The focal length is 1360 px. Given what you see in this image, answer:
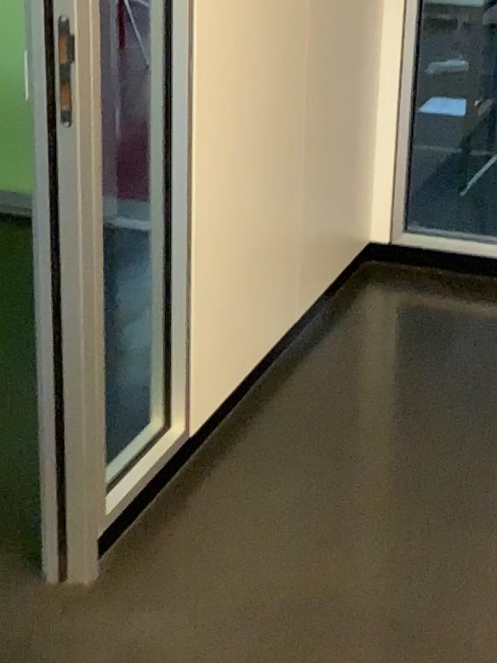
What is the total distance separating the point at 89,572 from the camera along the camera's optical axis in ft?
8.91

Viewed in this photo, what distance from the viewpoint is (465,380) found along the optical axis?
3.61 m

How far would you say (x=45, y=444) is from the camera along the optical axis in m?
2.62

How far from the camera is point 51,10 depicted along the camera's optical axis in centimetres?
227

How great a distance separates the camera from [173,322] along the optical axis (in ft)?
9.90

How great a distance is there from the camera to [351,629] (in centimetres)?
258

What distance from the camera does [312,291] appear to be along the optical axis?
395cm

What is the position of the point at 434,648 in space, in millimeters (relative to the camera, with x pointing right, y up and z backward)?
(338, -577, -2540)

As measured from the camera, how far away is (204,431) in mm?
3282

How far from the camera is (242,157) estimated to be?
3197mm
